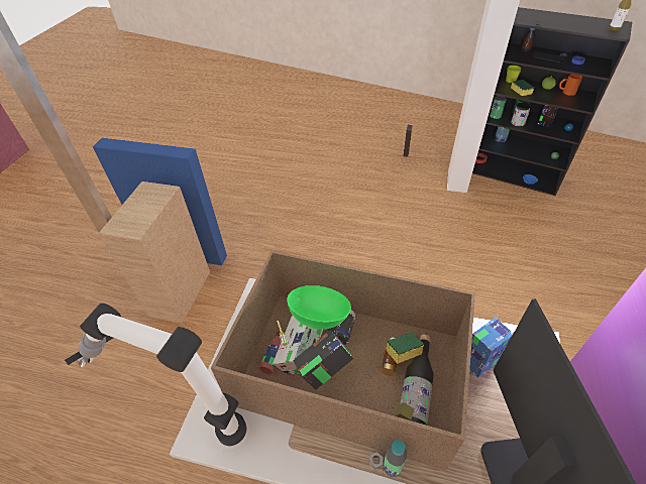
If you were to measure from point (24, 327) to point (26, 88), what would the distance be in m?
1.327

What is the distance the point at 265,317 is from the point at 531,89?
2.026 metres

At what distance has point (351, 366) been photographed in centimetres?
125.7

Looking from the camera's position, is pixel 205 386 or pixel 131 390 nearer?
pixel 205 386

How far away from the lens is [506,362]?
1074 millimetres

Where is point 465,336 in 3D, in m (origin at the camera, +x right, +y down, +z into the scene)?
(0.376, 0.248, 1.119)

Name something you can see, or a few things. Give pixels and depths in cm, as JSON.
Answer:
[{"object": "sponge", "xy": [405, 347], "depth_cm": 118.4}, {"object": "box", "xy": [488, 346], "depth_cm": 112.0}, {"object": "bottle", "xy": [395, 458], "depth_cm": 97.0}]

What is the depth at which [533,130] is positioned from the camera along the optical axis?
8.177 feet

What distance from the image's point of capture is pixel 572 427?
32.07 inches

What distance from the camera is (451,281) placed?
7.330ft

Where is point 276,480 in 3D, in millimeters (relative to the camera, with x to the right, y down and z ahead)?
(-117, 595, 1059)

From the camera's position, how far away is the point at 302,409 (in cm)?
105.3

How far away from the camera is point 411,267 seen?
2.309m

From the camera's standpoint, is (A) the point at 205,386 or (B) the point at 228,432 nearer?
(A) the point at 205,386

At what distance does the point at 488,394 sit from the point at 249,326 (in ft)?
2.287

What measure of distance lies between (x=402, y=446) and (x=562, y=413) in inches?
13.43

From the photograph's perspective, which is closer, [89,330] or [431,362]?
[89,330]

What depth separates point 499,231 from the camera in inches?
97.42
